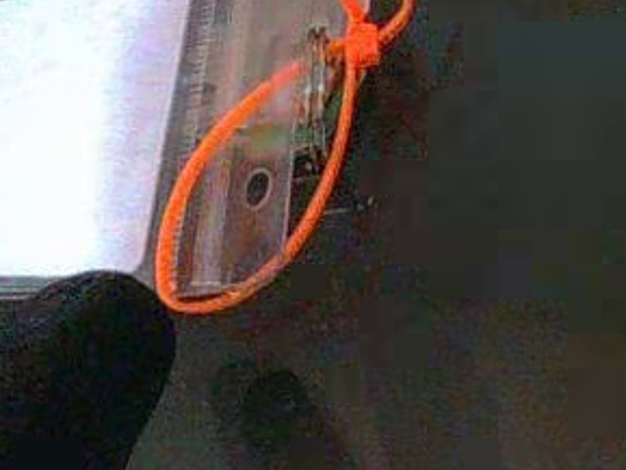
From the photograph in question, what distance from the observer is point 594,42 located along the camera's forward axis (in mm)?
127

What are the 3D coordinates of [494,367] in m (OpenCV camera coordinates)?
(0.024, 0.018, 0.115)

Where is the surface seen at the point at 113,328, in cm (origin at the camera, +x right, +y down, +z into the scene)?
(-2.1, 1.0, 9.3)

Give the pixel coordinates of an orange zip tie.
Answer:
[362,46]

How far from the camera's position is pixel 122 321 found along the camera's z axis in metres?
0.096

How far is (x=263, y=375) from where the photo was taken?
4.95 inches

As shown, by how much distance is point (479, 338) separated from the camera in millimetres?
117

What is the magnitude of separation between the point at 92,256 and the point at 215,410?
0.101 ft

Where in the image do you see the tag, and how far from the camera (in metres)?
(14,137), 0.151 metres

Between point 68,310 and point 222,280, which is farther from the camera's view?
point 222,280

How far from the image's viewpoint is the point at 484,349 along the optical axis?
0.117 metres

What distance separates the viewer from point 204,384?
0.129 m

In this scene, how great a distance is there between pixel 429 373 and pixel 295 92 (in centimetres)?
4.5

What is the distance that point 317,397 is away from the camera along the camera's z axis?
0.122 metres

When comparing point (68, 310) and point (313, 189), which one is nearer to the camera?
point (68, 310)

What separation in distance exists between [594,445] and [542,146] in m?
0.043

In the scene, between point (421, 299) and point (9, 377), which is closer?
point (9, 377)

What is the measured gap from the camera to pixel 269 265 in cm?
12.5

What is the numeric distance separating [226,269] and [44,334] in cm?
4.5
